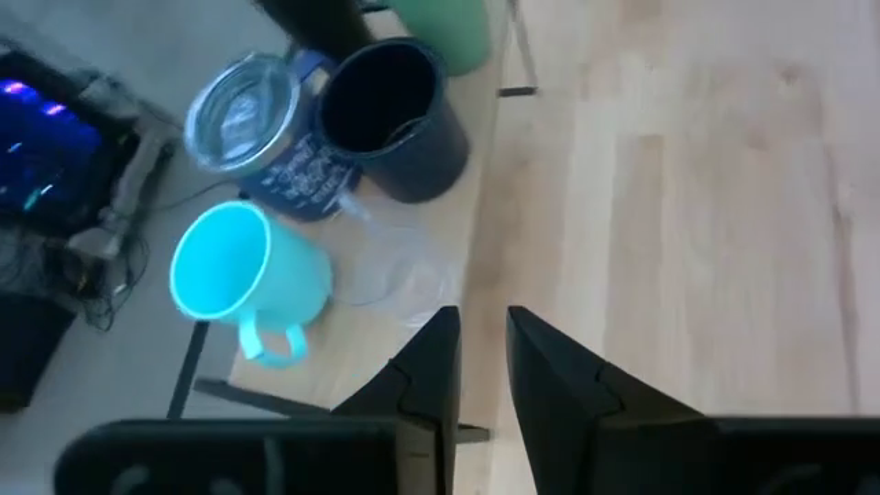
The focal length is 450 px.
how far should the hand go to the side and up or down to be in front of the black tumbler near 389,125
Left 0.057 m / up 0.027 m.

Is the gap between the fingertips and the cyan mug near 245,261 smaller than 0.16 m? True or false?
False.

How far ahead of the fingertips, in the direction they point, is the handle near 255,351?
0.154 m.

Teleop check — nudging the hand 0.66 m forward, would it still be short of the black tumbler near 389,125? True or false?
False.

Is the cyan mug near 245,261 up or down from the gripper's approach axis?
Down.

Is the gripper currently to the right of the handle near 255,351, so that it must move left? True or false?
True.

